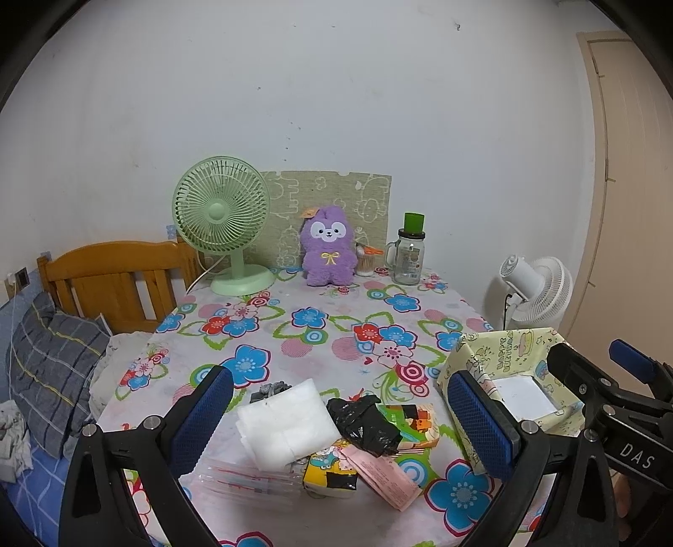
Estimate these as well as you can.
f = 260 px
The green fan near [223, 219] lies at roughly 47cm from the camera.
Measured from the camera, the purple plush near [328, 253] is 63cm away.
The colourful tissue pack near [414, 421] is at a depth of 27cm.
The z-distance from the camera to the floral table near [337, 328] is 48cm.
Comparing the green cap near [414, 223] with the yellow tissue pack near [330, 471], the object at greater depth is the green cap.
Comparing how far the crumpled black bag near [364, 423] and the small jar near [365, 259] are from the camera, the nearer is the crumpled black bag.
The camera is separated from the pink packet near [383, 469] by 21cm.
